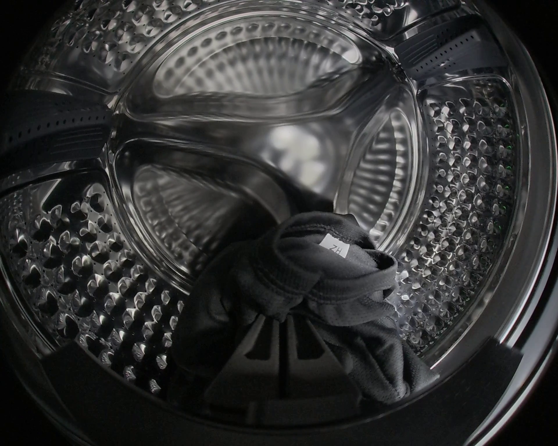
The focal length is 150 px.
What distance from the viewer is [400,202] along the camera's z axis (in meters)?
0.229

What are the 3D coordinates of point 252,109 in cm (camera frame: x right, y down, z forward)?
(-2.7, -12.2, 13.8)

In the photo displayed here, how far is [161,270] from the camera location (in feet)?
0.571

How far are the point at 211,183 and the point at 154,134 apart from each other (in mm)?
98

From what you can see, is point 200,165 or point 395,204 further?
point 395,204

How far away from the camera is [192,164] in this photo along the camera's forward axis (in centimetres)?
15.3

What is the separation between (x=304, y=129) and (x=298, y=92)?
45 millimetres

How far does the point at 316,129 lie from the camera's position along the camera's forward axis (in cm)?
14.6

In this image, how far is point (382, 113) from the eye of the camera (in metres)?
0.149

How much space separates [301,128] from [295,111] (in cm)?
2.1

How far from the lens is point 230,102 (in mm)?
135

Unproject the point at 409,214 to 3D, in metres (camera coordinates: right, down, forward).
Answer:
(0.242, -0.016, 0.222)

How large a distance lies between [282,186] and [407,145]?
0.243 metres

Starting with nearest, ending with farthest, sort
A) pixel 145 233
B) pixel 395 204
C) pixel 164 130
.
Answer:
pixel 164 130, pixel 145 233, pixel 395 204

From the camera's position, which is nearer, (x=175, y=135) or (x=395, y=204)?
(x=175, y=135)

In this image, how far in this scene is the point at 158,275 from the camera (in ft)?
0.553

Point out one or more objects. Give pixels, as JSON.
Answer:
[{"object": "garment", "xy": [326, 273]}, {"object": "small white tag", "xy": [335, 246]}]

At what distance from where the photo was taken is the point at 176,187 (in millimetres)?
164
